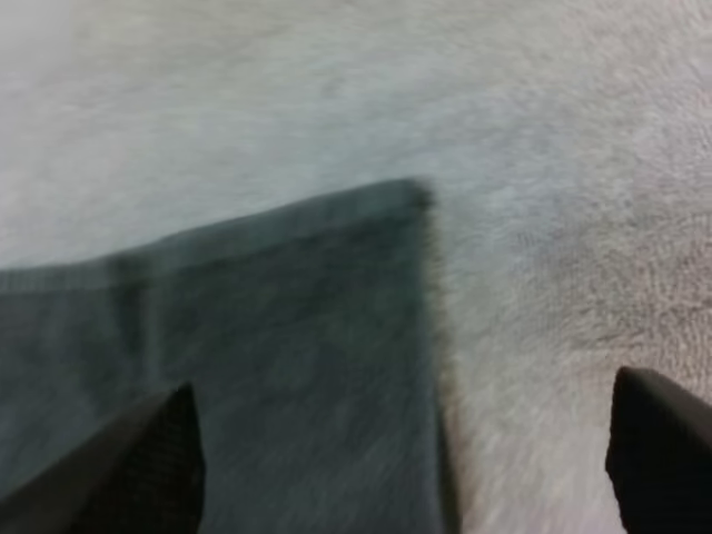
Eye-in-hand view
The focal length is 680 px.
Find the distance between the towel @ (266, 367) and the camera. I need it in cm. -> It's roughly 28.8 centimetres from the lens.
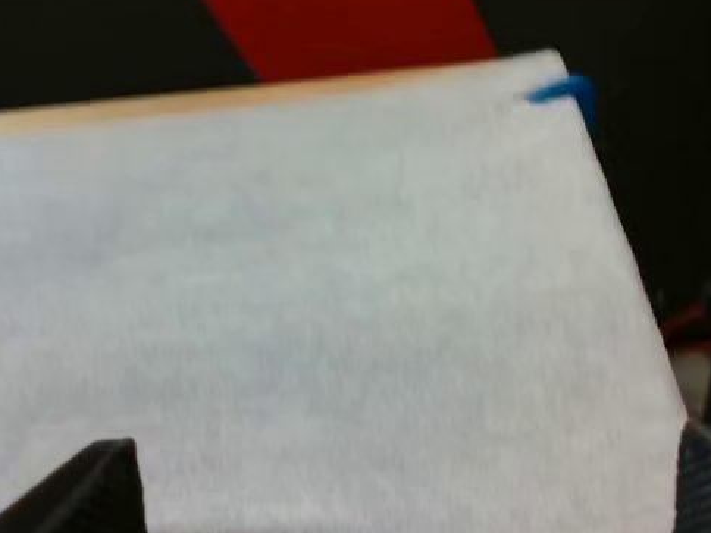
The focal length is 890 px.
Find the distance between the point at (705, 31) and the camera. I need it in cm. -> It's roughly 103.2 centimetres from the lens.
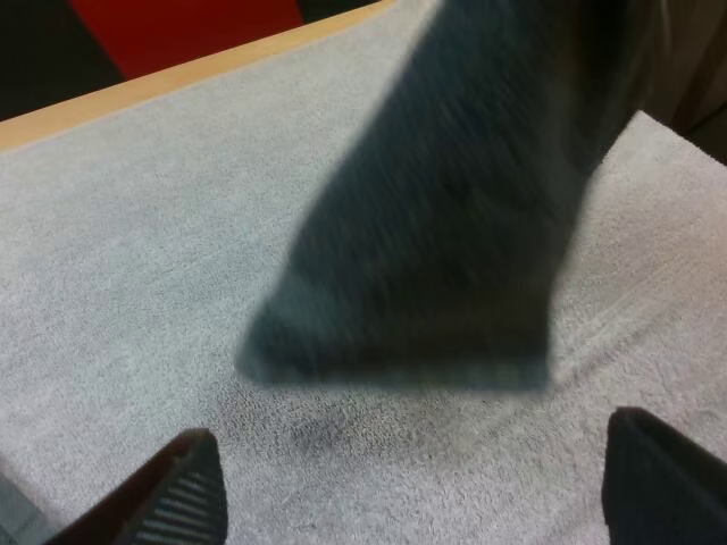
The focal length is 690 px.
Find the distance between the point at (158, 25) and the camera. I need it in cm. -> It's roughly 94.5 centimetres from the lens.
